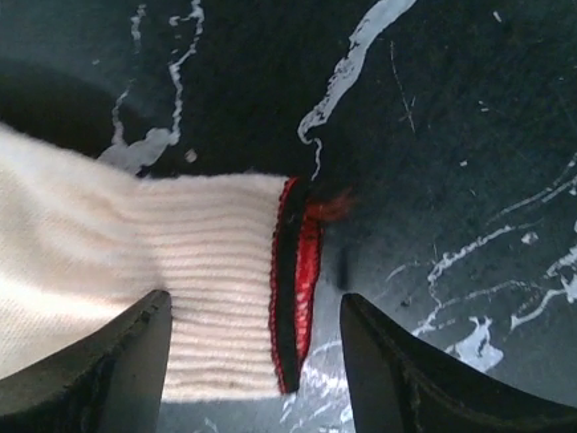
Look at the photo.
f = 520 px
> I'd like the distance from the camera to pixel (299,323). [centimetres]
14.8 cm.
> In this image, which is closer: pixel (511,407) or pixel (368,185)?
Pixel (511,407).
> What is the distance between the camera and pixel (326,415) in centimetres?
17.6 cm.
